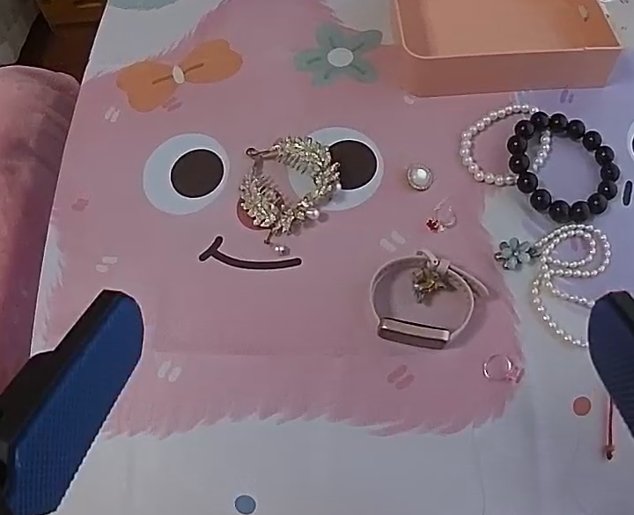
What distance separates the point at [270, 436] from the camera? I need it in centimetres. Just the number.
32.7
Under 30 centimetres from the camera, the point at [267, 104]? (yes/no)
no
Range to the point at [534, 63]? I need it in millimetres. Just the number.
371
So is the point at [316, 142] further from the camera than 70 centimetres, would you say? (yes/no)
no
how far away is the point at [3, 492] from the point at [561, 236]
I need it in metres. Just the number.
0.361
